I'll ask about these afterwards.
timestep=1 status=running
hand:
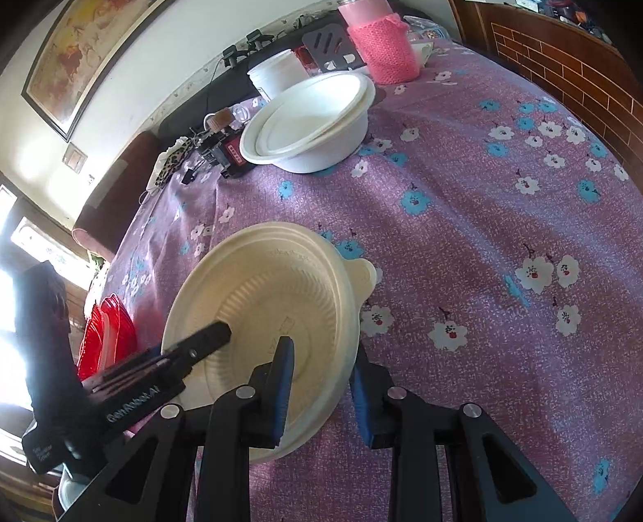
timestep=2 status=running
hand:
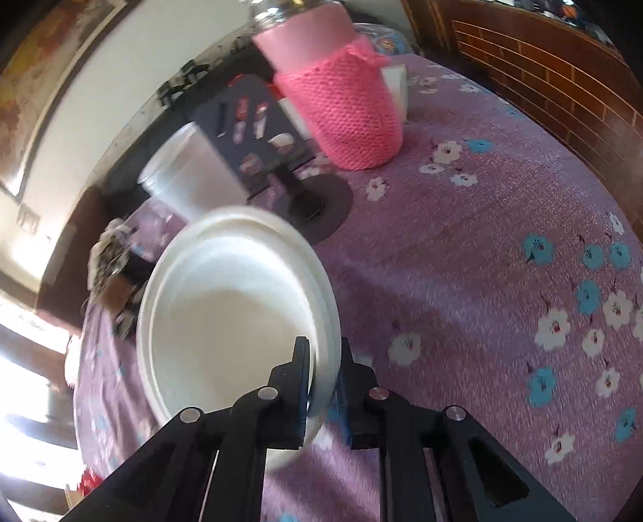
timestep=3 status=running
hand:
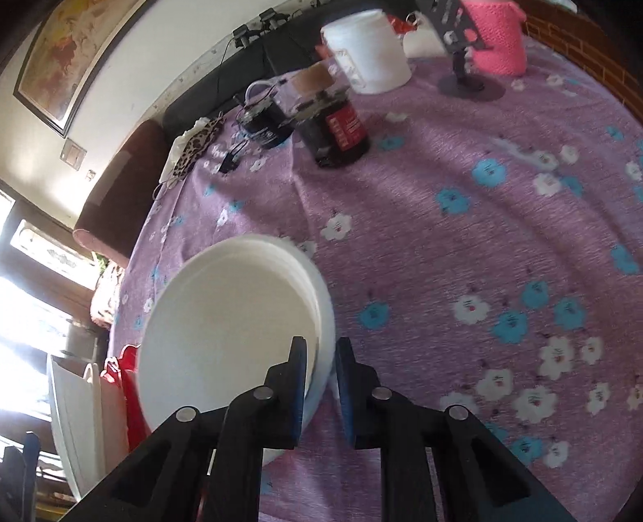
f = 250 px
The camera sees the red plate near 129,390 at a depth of 132 millimeters.
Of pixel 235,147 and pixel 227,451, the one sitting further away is pixel 235,147.
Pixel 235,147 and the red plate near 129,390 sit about 383 millimeters from each other.
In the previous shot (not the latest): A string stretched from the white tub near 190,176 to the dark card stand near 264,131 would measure 96 millimeters.
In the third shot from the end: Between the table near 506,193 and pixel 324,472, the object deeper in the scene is the table near 506,193.
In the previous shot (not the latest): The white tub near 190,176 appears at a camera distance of 207 millimeters.
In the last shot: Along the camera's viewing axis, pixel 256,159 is 320 millimeters out.
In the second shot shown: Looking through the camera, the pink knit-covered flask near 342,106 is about 152 millimeters away.
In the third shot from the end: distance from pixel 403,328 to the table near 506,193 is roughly 128 millimeters
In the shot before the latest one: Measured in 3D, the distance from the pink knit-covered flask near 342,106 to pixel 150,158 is 1407 millimeters.
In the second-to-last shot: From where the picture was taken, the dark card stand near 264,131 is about 160 millimeters away.
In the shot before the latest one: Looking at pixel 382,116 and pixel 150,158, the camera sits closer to pixel 382,116.
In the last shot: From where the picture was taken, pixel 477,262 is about 133 millimeters away.
